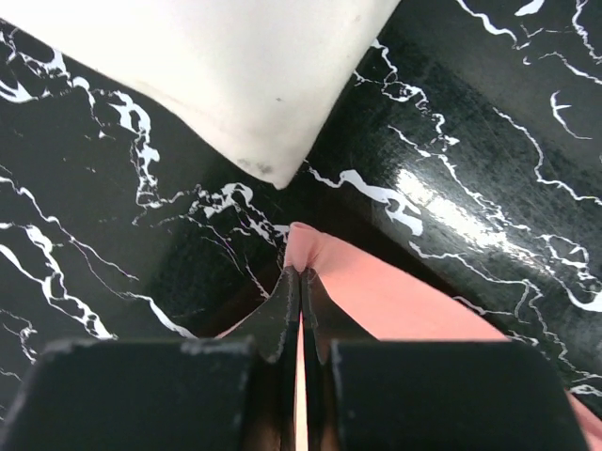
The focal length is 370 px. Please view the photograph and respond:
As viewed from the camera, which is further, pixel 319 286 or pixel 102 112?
pixel 102 112

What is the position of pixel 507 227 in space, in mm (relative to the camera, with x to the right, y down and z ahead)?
(103, -1, 186)

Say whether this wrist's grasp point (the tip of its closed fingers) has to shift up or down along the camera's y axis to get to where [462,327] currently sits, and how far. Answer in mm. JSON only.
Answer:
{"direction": "down", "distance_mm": 34}

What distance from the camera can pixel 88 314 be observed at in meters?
0.24

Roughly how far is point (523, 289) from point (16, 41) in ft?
1.00

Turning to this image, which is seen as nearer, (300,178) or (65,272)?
(300,178)

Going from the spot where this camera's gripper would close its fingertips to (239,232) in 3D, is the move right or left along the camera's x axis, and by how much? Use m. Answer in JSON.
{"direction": "left", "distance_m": 0.035}

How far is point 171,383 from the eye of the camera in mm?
32

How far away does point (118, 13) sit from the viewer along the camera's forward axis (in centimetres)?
16.2

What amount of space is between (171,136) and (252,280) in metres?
0.09

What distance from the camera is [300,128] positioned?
0.543ft

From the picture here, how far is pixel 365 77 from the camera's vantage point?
0.18m

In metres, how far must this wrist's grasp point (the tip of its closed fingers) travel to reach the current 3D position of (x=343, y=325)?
0.06

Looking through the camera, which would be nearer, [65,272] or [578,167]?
[578,167]

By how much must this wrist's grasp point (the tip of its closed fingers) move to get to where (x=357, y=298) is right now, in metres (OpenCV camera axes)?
(0.030, 0.017, 0.045)

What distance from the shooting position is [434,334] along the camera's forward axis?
200 mm

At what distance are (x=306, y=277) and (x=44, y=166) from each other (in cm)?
18.7

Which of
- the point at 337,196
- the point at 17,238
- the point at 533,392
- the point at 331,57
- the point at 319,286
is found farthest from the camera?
the point at 17,238

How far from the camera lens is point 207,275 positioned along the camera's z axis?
0.22 m

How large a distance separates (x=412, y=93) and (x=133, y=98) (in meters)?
0.15

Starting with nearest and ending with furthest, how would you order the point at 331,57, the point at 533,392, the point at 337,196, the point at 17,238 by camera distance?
the point at 533,392
the point at 331,57
the point at 337,196
the point at 17,238

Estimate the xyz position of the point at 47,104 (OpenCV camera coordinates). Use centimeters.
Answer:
(-14.7, -7.1, 20.8)

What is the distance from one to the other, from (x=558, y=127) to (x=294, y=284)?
14.6 centimetres

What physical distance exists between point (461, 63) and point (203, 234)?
0.525 ft

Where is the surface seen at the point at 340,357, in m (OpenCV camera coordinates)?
(0.003, 0.012, 0.035)

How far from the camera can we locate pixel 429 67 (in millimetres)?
172

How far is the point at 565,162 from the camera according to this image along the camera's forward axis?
17.3 centimetres
